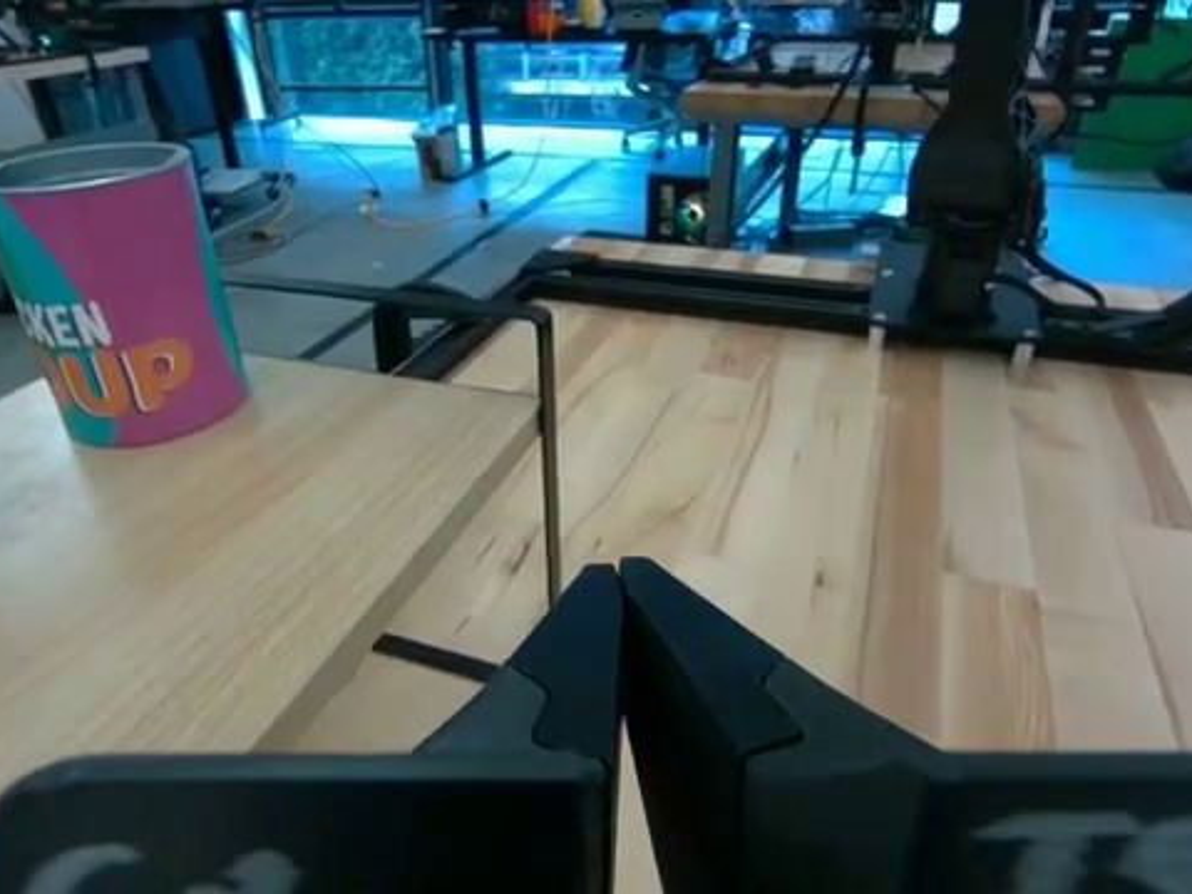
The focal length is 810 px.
The small can at (98, 232), length end to end? Measure in centimetres. No need to be exact. Number only. 10
What's the range from the camera to the small can at (98, 232)? Measure in centimetres. No need to be exact. Number only. 23
